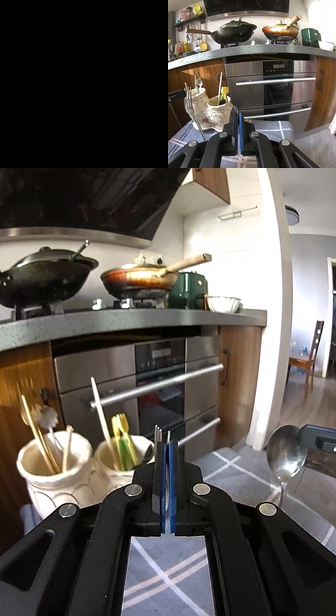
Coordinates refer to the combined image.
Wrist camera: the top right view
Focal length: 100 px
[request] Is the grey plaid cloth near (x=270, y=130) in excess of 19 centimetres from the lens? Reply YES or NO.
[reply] YES
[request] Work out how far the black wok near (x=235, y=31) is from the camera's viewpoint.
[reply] That's 59.9 centimetres.
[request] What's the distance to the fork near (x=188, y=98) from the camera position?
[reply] The camera is 17.4 centimetres from the fork near (x=188, y=98).
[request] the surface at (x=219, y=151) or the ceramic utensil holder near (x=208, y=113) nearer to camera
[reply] The surface at (x=219, y=151) is closer.
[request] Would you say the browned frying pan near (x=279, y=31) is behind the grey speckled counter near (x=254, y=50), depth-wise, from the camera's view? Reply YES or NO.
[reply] YES
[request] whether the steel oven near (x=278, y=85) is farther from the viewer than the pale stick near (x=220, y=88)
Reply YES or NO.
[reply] YES
